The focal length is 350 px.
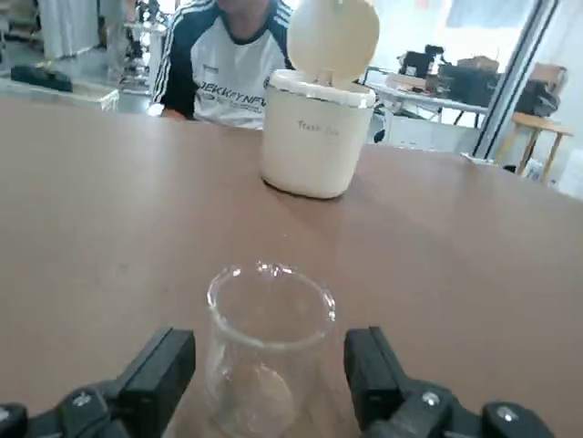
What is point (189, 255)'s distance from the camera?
0.298 meters

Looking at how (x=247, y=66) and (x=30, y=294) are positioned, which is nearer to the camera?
(x=30, y=294)

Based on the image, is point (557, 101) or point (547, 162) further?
point (557, 101)

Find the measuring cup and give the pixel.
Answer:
(271,347)

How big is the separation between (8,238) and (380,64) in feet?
19.493

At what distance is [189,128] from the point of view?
639 mm

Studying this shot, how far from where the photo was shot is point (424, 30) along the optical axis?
4.920 metres

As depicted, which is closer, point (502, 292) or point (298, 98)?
point (502, 292)

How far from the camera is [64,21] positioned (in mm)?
5113

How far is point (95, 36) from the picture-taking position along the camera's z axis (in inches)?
230.19

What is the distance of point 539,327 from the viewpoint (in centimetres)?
29.7

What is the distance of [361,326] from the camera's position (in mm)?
259

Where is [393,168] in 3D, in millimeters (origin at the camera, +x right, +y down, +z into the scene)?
(184, -100, 650)

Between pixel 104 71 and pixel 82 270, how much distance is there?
18.859ft

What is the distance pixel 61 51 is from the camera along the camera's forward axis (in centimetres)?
524.3

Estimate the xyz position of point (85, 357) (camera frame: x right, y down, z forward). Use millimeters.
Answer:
(-117, 75, 196)

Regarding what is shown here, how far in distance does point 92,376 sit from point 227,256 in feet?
0.459

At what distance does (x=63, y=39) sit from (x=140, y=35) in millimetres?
1140
